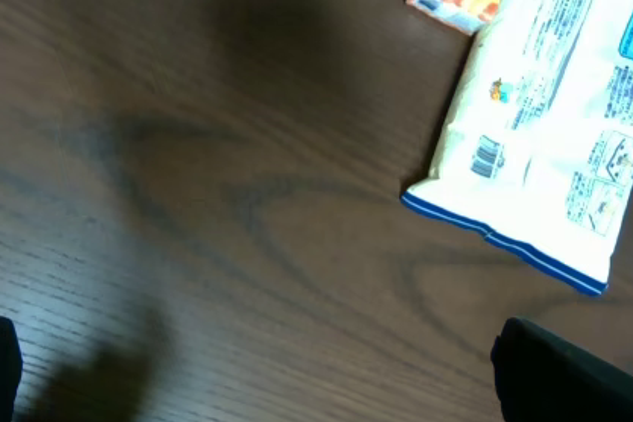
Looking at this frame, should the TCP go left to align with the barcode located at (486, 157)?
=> No
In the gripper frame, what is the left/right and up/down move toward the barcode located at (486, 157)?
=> Right 14.1 cm, down 4.8 cm
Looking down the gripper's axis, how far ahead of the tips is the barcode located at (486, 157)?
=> 19.9 cm
